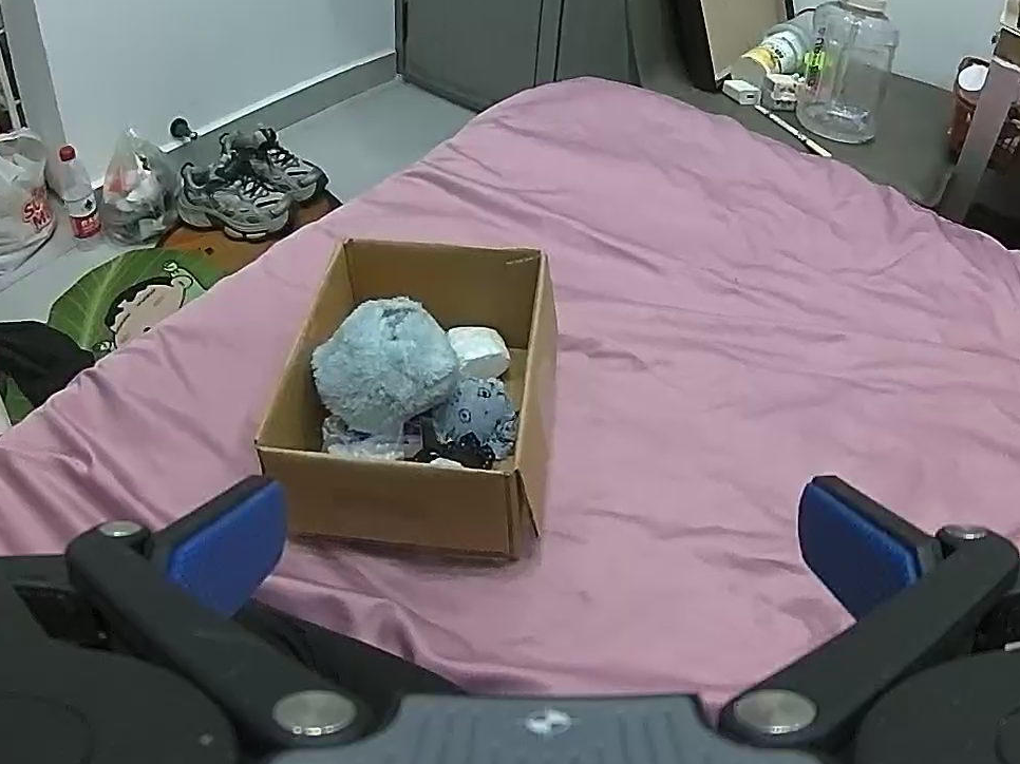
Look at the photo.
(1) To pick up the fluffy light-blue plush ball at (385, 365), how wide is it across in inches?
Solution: 3.5 in
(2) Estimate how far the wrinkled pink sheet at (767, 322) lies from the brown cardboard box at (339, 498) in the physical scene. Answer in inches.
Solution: 15.5 in
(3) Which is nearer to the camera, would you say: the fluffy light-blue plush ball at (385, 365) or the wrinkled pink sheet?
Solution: the fluffy light-blue plush ball
